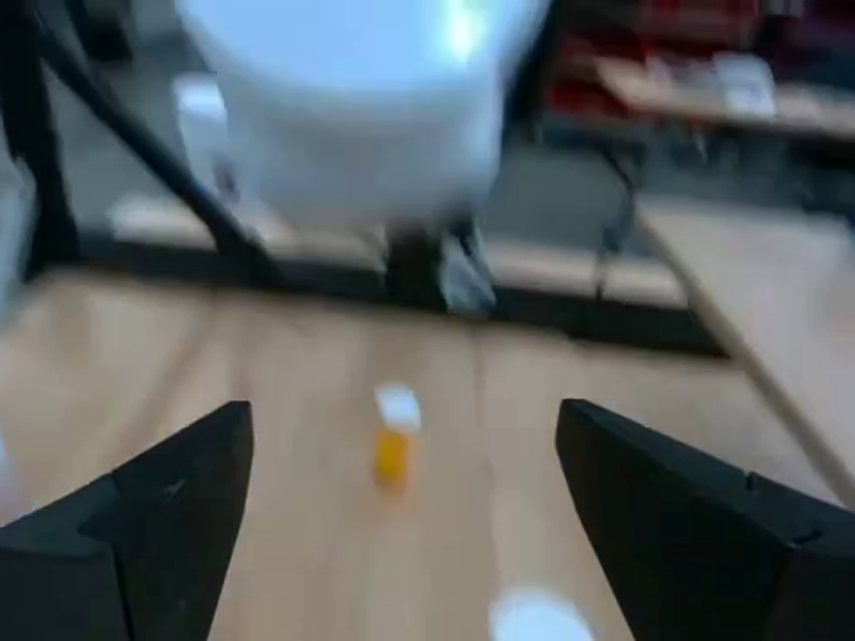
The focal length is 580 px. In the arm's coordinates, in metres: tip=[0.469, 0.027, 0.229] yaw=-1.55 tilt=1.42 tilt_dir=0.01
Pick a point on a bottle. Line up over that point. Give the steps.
Bottle: pixel (399, 408)
Going straight down, the gripper lands: below the picture
Gap right in the picture ~ 0.032 m
Gap up in the picture ~ 0.205 m
Picture right, in the arm's axes = (cos(yaw), sin(yaw)) = (cos(-1.55), sin(-1.55)) = (0.021, -1.000)
Picture up, in the arm's axes = (-sin(yaw), cos(yaw)) = (1.000, 0.021)
Move = gap right * picture right + gap up * picture up = 0.032 * (0.021, -1.000) + 0.205 * (1.000, 0.021) = (0.206, -0.028) m
Target = tip + move = (0.469, 0.027) + (0.206, -0.028) = (0.675, -0.001) m
Length of the move = sqrt(0.206**2 + (-0.028)**2) = 0.208 m
Lined up already (within 0.02 m)? 0.208 >= 0.02, so no
